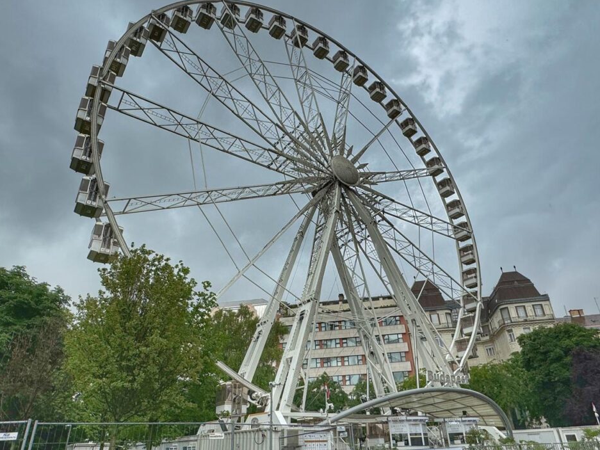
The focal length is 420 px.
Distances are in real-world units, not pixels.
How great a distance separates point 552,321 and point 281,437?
5327 cm

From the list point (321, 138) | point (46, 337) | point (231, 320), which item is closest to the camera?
point (321, 138)

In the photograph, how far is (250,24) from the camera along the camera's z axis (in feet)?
74.8

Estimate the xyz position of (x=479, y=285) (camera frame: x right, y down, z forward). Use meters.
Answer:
(11.84, 3.97, 27.53)

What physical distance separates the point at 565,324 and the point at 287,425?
4176 cm

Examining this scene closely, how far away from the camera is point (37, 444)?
9521 millimetres

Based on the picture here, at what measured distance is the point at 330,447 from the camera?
14138 mm

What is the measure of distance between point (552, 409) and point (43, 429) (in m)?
43.4

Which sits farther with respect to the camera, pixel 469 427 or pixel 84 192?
pixel 469 427

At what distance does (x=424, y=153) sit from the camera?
2863 centimetres

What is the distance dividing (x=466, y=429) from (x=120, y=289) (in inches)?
780

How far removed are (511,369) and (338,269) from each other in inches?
1139

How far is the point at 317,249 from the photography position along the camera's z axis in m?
20.9

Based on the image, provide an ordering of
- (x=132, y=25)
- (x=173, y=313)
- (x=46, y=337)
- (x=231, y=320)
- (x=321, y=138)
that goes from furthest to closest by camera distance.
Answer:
(x=231, y=320)
(x=46, y=337)
(x=321, y=138)
(x=132, y=25)
(x=173, y=313)

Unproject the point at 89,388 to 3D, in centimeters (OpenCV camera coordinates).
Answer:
(-619, 482, 1238)

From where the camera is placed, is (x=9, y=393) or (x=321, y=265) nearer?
(x=321, y=265)

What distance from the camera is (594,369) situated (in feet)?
120

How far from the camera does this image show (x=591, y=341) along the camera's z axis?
4000 centimetres

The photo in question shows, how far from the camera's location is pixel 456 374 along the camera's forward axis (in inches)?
870

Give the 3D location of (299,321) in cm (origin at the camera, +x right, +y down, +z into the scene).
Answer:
(-3, 431, 1868)

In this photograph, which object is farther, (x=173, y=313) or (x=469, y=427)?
(x=469, y=427)

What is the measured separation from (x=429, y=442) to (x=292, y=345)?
940cm

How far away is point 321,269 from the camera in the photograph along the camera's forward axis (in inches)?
758
